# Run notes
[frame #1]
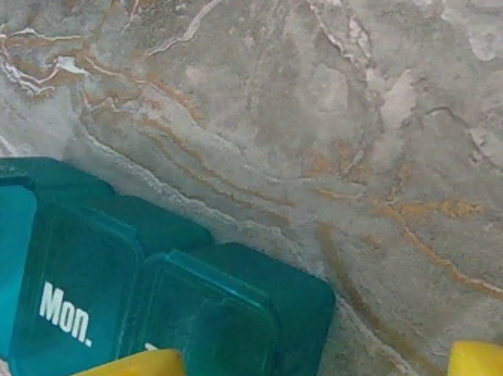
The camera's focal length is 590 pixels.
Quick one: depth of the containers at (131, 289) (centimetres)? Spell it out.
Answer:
Ten centimetres
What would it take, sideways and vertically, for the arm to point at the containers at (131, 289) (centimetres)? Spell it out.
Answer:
Left three centimetres / up one centimetre
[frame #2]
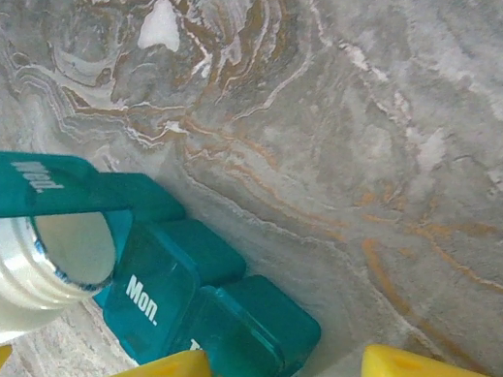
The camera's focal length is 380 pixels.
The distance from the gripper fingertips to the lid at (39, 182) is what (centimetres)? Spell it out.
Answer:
Eight centimetres
